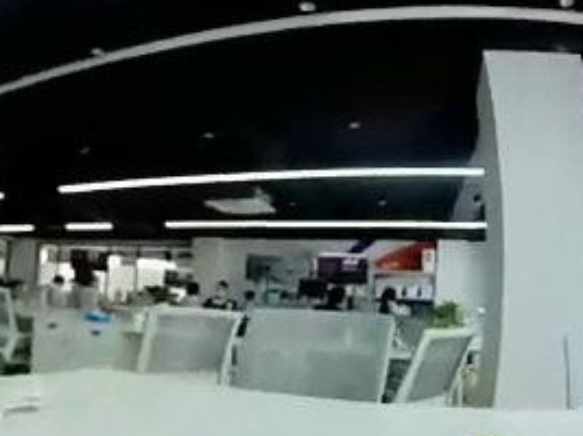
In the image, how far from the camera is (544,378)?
2.13 meters

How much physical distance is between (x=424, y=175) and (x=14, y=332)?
13.049ft

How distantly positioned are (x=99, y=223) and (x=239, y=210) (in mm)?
1483

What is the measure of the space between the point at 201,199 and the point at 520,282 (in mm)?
3277

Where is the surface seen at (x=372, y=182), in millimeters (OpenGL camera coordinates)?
(830, 369, -4674)

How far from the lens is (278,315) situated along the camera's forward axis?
4.207 ft

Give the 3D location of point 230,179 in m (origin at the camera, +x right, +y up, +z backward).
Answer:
(-0.616, 0.391, -4.679)

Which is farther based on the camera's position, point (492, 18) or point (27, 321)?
point (27, 321)

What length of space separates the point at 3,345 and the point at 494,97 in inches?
148.76

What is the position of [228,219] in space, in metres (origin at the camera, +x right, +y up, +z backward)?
(-0.642, -0.010, -4.681)

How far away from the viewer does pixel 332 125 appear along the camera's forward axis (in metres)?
3.91

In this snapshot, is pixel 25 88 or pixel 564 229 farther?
pixel 25 88

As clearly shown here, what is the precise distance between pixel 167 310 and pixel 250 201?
2.94 metres

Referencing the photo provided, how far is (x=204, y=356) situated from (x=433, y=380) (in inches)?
38.14

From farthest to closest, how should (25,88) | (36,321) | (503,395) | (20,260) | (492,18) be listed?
(20,260), (25,88), (36,321), (492,18), (503,395)

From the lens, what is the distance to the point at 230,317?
1.98 meters

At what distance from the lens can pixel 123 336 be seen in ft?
8.42

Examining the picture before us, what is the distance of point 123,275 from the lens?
175.60 inches

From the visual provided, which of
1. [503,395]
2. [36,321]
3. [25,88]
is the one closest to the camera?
[503,395]

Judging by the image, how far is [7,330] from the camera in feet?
9.56

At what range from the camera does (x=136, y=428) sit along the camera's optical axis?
2.028 feet

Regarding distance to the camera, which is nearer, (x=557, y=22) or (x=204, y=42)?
(x=557, y=22)

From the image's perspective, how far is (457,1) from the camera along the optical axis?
233.1cm
